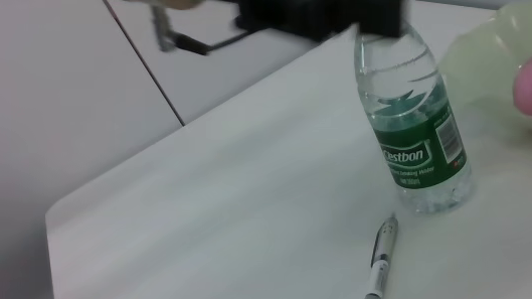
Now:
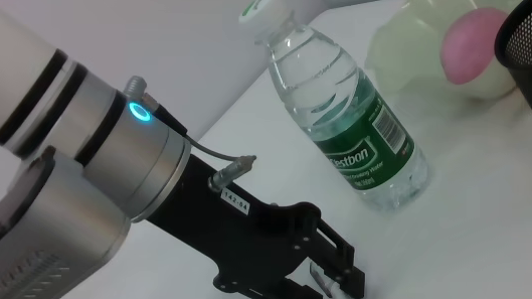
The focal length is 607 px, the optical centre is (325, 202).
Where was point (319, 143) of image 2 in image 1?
[378, 132]
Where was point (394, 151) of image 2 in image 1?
[447, 160]
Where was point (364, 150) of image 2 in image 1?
[420, 151]
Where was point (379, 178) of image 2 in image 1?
[425, 181]
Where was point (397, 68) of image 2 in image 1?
[467, 81]
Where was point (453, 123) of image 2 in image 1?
[505, 148]
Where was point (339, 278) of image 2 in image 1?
moved
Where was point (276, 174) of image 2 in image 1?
[316, 146]
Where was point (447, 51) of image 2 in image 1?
[522, 79]
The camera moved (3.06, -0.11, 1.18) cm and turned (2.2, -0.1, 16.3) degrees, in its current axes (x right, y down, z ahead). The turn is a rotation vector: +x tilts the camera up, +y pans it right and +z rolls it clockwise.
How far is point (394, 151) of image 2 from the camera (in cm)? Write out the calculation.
Match in image 1: (447, 160)
Lens distortion: small
With the camera's turn undone = (447, 160) rotated by (-2.2, 0.1, -16.3) degrees = (434, 150)
Shift in x = 434 - 394 = 40 px
Pixels from centre = 434 - 325 = 109 px
Depth = (focal length * move right - pixels from centre * move ahead) / shift = (607 * 3.06 - 109 * 1.18) / 40 = (1857.42 - 128.62) / 40 = 1728.8 / 40 = 43.2 cm
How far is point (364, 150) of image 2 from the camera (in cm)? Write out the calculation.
Match in image 1: (420, 151)
Lens distortion: small
With the camera's turn undone = (420, 151) rotated by (-2.2, 0.1, -16.3) degrees = (406, 149)
Shift in x = 406 - 364 = 42 px
Pixels from centre = 406 - 325 = 81 px
Depth = (focal length * move right - pixels from centre * move ahead) / shift = (607 * 3.06 - 81 * 1.18) / 42 = (1857.42 - 95.58) / 42 = 1761.84 / 42 = 41.9 cm
